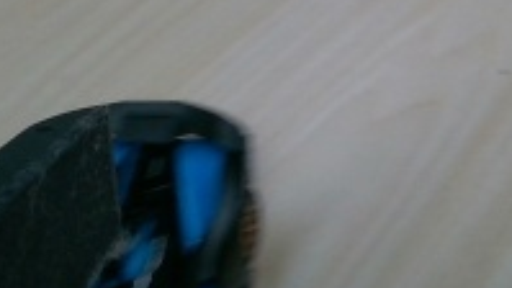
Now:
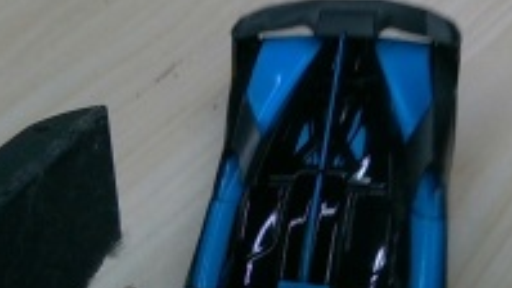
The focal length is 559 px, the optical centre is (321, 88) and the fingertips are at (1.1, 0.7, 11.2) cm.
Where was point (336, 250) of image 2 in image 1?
out of view
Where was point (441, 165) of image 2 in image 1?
[223, 279]
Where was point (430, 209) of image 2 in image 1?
out of view
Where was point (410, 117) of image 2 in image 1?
[197, 227]
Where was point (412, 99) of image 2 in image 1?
[203, 207]
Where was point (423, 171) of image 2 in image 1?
[199, 287]
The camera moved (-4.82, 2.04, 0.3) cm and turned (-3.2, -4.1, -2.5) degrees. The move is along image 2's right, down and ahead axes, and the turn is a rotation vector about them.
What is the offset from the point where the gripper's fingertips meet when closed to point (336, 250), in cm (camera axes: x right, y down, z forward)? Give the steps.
Match in image 1: out of view, so can't triangulate
Estimated depth ≈ 12.6 cm
Right of the camera = (x − centre x) × depth / focal length = (336 − 321) × 12.6 / 559 = 0.3 cm
Down from the camera = (y − centre y) × depth / focal length = (250 − 88) × 12.6 / 559 = 3.7 cm
Offset = (right, down, depth) − fingertips = (0.3, 3.7, 12.6) − (1.1, 0.7, 11.2) = (-0.8, 3.0, 1.4) cm
Between the fingers? no
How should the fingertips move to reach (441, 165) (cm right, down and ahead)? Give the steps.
Match in image 1: (223, 279)
Lens distortion: small
With the camera's turn undone = (223, 279) rotated by (3.2, 4.1, 2.5) degrees = (258, 240)
Disparity in x = 258 − 441 = -183 px
Pixels from centre = 258 − 321 = -63 px
Depth = (focal length × move right − pixels from centre × move ahead) / disparity = (559 × (-4.82) − (-63) × 0.3) / (-183) = (-2694.38 − (-18.9)) / (-183) = -2675.48 / (-183) = 14.6 cm
Right of the camera = (x − centre x) × depth / focal length = (441 − 321) × 14.6 / 559 = 3.1 cm
Down from the camera = (y − centre y) × depth / focal length = (165 − 88) × 14.6 / 559 = 2.0 cm
Offset = (right, down, depth) − fingertips = (3.1, 2.0, 14.6) − (1.1, 0.7, 11.2) = (2.0, 1.3, 3.4) cm
Between the fingers? no
